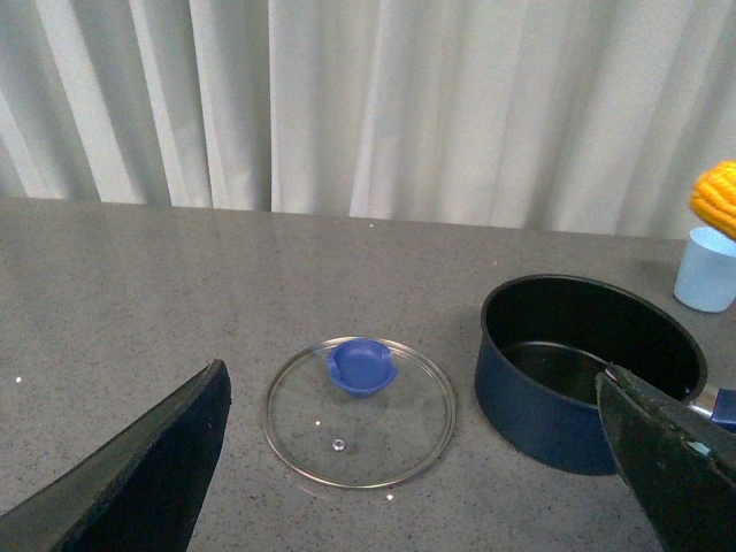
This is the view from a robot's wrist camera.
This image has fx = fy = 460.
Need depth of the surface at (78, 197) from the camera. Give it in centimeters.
80.9

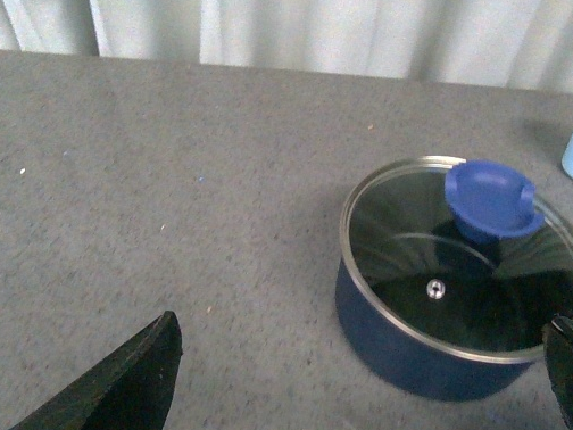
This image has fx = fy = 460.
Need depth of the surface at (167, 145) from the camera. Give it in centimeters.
49.5

